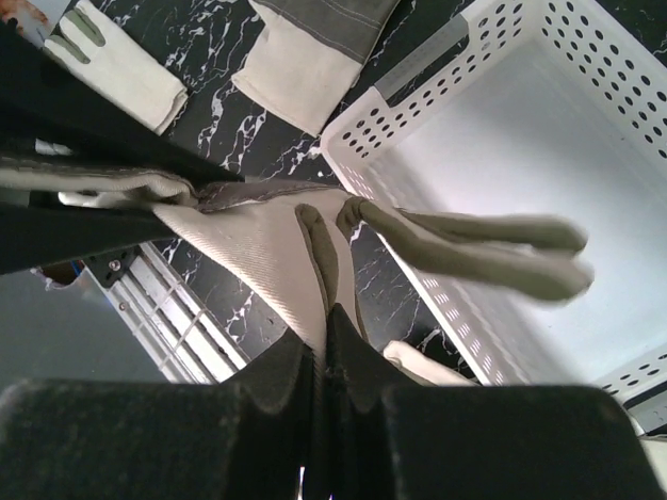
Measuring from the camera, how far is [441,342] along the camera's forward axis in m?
0.38

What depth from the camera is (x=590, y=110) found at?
0.34m

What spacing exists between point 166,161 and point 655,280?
1.184 ft

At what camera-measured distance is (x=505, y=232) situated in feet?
0.55

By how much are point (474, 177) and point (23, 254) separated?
1.139 ft

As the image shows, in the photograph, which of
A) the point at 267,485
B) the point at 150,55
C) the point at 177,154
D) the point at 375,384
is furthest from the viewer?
the point at 150,55

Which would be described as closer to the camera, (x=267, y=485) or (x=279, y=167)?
(x=267, y=485)

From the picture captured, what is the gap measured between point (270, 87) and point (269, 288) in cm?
39.5

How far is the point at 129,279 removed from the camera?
50.9cm

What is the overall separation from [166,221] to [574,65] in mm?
352

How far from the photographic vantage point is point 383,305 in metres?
0.40

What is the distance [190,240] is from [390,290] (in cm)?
29.3

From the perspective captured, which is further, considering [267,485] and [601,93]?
[601,93]

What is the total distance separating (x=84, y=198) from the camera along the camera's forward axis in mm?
120

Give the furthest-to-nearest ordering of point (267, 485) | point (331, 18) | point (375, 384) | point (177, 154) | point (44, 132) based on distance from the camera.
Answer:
point (331, 18) > point (177, 154) > point (44, 132) > point (375, 384) > point (267, 485)

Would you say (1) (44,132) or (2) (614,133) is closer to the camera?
(1) (44,132)

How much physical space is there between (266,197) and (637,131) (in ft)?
1.05

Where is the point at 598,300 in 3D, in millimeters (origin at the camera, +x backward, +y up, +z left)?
(-336, -41, -214)

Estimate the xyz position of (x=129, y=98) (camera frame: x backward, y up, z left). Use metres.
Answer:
(-0.525, 0.191, 0.258)

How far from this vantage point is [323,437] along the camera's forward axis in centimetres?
8.1

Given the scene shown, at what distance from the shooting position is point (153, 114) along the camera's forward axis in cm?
50.8

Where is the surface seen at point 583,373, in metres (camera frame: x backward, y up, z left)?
(-0.335, -0.100, -0.203)

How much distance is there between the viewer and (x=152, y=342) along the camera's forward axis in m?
0.49
